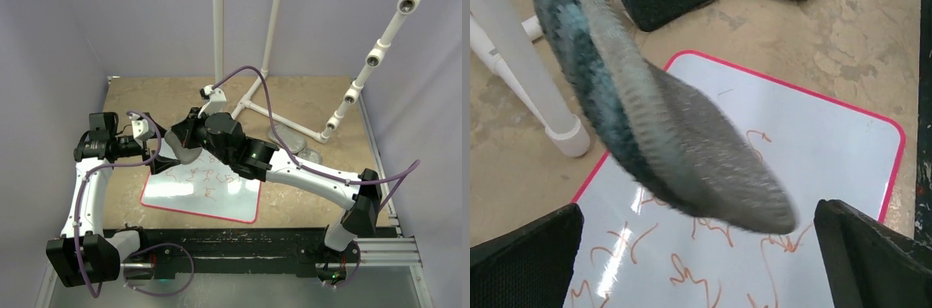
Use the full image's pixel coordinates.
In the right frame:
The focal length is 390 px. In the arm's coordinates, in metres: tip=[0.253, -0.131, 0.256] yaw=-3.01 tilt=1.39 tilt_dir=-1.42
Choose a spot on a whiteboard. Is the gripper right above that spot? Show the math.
Whiteboard: pixel (826, 150)
Where the gripper would land: (704, 209)
Gap right in the picture ≈ 0.106 m
Gap up in the picture ≈ 0.168 m
Picture right, in the arm's axes = (cos(yaw), sin(yaw)) = (cos(-3.01), sin(-3.01)) = (-0.991, -0.131)
Picture up, in the arm's axes = (-sin(yaw), cos(yaw)) = (0.131, -0.991)
Move = gap right × picture right + gap up × picture up = 0.106 × (-0.991, -0.131) + 0.168 × (0.131, -0.991) = (-0.083, -0.180) m
Goal = tip + move = (0.253, -0.131) + (-0.083, -0.180) = (0.170, -0.311) m
Distance to move = √((-0.083)² + (-0.180)²) = 0.198 m
Lined up (within 0.02 m)? 0.198 ≥ 0.02, so no
